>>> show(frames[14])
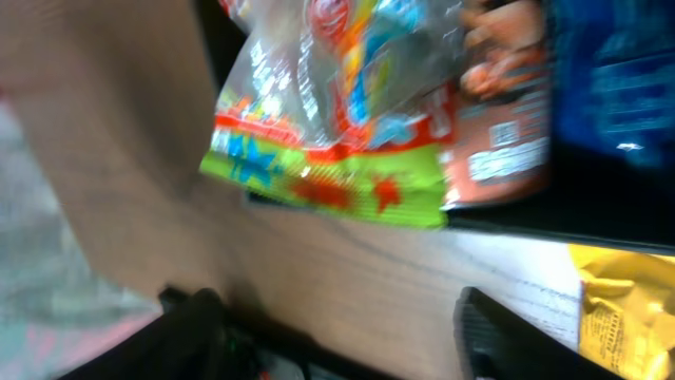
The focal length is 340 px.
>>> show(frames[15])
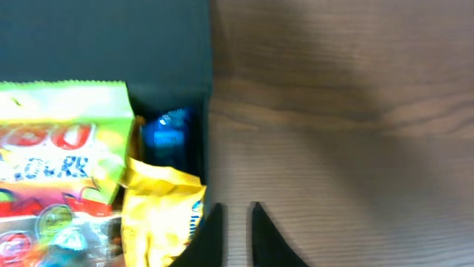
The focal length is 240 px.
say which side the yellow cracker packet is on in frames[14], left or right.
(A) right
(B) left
(A) right
